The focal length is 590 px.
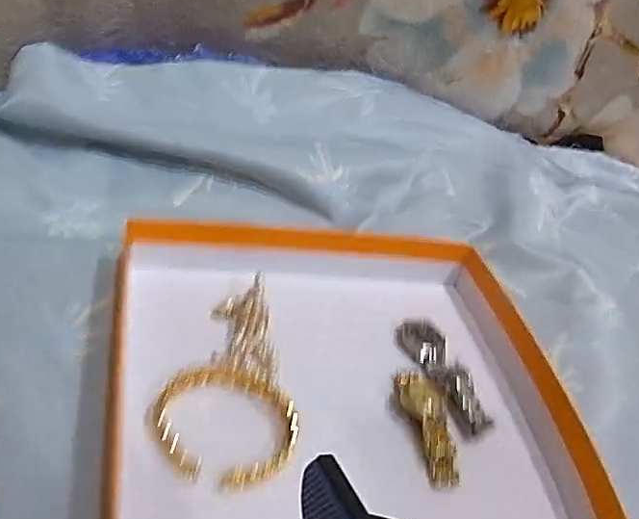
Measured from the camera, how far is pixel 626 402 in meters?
0.319

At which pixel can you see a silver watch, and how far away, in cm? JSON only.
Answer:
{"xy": [447, 376], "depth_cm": 28.9}

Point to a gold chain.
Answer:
[245, 312]

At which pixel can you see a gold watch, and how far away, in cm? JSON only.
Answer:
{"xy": [428, 427], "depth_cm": 25.8}

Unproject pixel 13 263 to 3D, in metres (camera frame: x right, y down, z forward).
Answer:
(-0.162, 0.000, 0.286)

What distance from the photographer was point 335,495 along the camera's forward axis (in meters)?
0.103

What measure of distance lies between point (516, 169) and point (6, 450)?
39.2 cm

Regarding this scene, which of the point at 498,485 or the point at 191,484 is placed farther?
the point at 498,485

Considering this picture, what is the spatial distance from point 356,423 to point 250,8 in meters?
0.316

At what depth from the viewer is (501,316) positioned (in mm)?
322

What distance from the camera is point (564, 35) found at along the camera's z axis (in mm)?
477

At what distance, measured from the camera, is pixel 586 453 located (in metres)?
0.243

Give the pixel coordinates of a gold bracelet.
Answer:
[217,417]

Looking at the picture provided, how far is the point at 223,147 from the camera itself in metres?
0.376

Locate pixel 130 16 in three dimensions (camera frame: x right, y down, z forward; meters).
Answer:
(-0.132, -0.187, 0.408)

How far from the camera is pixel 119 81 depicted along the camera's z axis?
38.7cm

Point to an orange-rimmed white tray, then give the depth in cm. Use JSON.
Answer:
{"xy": [548, 385], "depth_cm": 27.8}

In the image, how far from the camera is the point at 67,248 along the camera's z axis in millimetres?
310

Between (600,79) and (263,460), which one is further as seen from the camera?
(600,79)

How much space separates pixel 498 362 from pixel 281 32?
29.0 centimetres

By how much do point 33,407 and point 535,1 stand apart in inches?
18.68

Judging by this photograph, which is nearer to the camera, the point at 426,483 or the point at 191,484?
the point at 191,484
